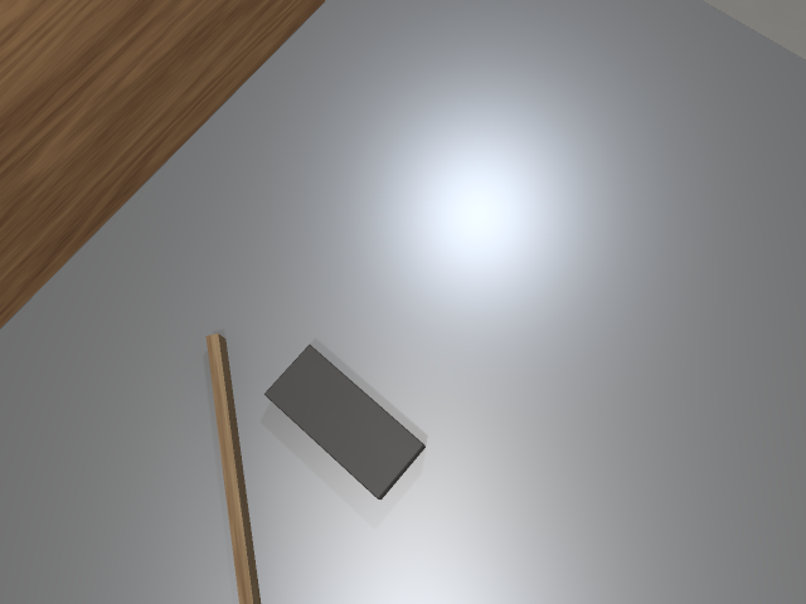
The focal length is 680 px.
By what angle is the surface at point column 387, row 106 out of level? 0 deg
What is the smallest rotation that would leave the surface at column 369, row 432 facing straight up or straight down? 0 deg
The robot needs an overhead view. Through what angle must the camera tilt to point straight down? 17 deg
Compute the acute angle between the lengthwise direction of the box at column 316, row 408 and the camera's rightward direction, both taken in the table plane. 41 deg
